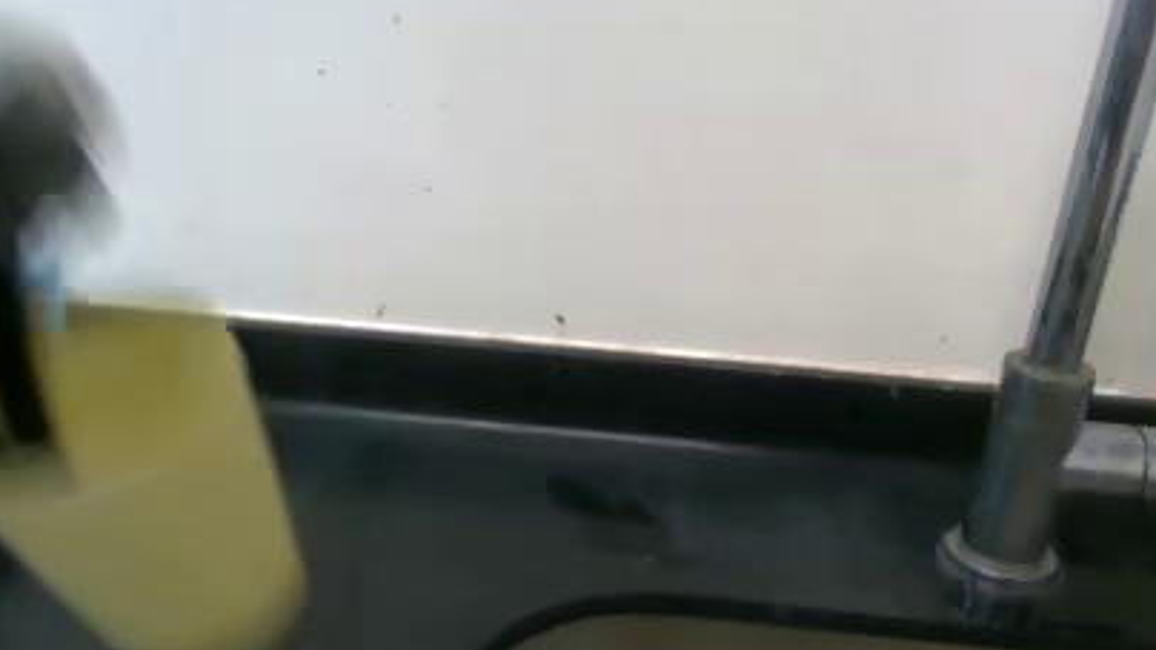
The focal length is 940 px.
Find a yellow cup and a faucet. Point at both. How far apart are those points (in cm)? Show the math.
Yellow cup: at (138, 516), depth: about 21.5 cm
Faucet: at (1054, 450), depth: about 38.3 cm
Offset in the image plane: about 28.7 cm
Depth offset = 38.3 - 21.5 = 16.8 cm
Straight-line distance = sqrt(offset in the image plane^2 + depth offset^2) = sqrt(28.7^2 + 16.8^2) = 33.3 cm
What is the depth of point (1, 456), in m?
0.218
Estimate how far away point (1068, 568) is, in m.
0.427
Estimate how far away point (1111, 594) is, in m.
0.410
